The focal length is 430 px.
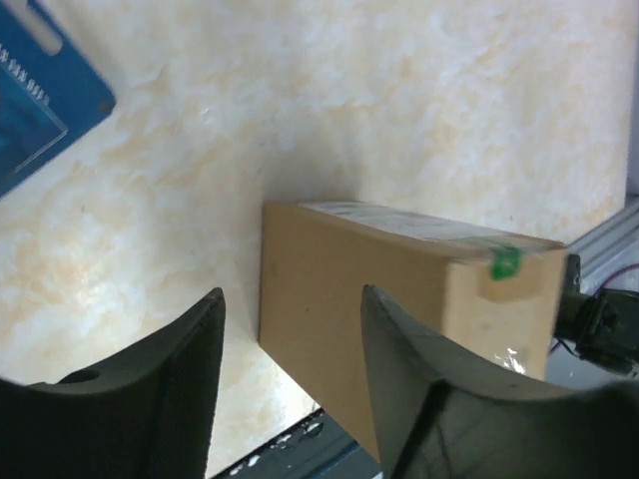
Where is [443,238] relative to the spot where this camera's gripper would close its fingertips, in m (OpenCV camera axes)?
(0.069, -0.020, 0.065)

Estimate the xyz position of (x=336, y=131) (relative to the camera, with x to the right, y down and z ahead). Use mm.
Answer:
(13, -87, 350)

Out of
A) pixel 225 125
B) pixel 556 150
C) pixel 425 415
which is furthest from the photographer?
pixel 556 150

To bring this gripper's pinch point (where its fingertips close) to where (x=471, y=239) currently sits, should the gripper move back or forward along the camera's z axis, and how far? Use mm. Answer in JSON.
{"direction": "forward", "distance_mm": 70}

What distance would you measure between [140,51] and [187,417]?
9.51 inches

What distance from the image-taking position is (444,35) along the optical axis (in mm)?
395

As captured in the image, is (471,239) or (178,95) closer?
(471,239)

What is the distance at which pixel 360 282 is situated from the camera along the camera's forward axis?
0.23m

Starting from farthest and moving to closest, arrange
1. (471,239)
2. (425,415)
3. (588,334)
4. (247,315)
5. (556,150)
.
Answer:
(556,150), (588,334), (247,315), (471,239), (425,415)

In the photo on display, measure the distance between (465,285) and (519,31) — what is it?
1.253 ft

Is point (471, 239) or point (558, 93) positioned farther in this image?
point (558, 93)

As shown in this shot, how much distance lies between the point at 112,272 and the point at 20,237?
0.06m

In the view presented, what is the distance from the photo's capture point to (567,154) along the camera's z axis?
1.829 feet

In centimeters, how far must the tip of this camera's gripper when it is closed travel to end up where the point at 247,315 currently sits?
20.1

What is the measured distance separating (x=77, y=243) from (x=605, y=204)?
27.07 inches

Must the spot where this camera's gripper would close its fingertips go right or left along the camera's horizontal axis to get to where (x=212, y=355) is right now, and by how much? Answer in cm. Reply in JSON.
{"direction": "left", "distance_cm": 2.0}

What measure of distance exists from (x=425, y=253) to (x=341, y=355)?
90 mm

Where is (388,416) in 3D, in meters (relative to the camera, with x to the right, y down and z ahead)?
(0.016, 0.042, 0.104)

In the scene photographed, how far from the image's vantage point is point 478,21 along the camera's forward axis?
1.364 feet

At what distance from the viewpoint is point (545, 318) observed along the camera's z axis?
0.760 feet

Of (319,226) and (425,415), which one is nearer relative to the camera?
(425,415)

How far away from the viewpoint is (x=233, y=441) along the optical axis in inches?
14.09

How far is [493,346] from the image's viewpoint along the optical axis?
0.21 meters

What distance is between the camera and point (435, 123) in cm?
41.2

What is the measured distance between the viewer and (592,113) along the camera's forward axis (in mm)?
571

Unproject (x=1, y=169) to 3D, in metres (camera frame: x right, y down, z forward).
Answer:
(-0.158, -0.035, 0.203)

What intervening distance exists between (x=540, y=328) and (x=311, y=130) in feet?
0.68
